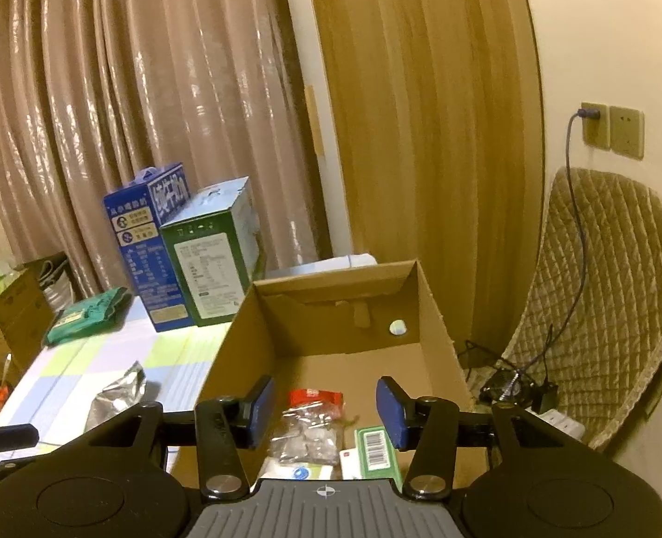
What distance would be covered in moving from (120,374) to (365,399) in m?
0.42

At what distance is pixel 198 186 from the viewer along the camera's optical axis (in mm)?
1445

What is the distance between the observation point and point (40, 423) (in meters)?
0.39

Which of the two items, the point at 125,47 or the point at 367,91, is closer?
the point at 367,91

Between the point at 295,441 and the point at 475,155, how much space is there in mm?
657

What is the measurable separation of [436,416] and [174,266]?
54.1 centimetres

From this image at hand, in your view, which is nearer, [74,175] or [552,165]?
[552,165]

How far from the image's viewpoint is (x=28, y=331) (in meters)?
0.99

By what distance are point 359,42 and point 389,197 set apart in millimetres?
328

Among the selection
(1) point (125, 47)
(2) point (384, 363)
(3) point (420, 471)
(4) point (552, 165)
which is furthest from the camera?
(1) point (125, 47)

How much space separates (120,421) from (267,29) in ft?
4.93

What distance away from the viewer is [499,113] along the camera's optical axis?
64.6 cm

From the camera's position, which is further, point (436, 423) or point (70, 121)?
point (70, 121)

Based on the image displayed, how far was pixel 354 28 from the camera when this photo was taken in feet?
1.82

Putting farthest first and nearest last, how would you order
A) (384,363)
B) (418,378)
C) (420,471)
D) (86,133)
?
(86,133) > (384,363) > (418,378) > (420,471)

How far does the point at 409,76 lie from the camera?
0.60 metres

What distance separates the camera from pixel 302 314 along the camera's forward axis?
444mm

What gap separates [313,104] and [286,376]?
2.614ft

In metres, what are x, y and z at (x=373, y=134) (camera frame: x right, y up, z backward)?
(0.083, 0.265, -0.649)

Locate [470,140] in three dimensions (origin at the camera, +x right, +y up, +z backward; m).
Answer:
(0.297, 0.280, -0.668)

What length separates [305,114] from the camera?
135.1cm

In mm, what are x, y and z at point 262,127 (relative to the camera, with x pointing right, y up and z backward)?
(-277, 588, -1339)

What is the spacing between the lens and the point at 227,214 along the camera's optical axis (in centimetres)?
51.2
